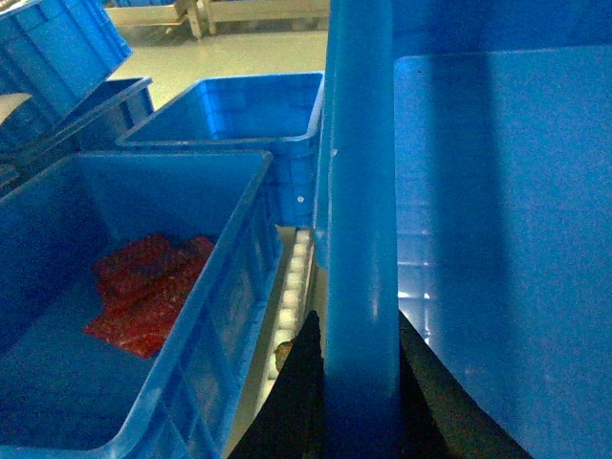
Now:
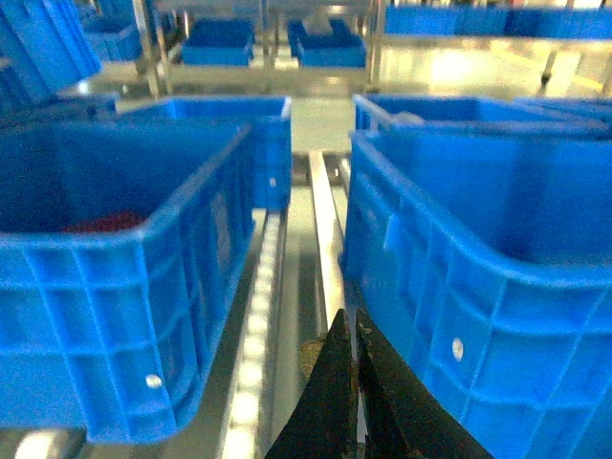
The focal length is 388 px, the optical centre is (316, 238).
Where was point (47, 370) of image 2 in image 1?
out of view
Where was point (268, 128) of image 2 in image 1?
[293, 147]
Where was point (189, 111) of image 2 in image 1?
[222, 90]
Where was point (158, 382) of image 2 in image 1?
out of view
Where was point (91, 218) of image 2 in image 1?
[127, 240]
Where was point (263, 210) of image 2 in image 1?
[292, 228]
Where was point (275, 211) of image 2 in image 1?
[304, 228]
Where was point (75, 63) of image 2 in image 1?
[101, 57]
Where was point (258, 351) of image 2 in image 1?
hidden
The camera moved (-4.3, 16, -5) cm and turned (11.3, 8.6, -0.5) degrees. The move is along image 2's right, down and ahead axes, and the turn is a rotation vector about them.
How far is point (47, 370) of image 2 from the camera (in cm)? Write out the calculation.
In image 1: out of view, so can't triangulate
Depth ≈ 24.8 cm
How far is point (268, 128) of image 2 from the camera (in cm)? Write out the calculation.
In image 1: (293, 147)
Lens distortion: small
With the camera's turn undone = (293, 147) rotated by (-11.3, -8.6, 0.5) degrees = (235, 224)
Disparity in y = 224 - 128 = 96 px
Pixels from centre = 224 - 238 = -14 px
Depth = (focal length × move down - pixels from centre × move ahead) / disparity = (388 × 16 - (-14) × (-5)) / 96 = (6208 - 70) / 96 = 6138 / 96 = 63.9 cm
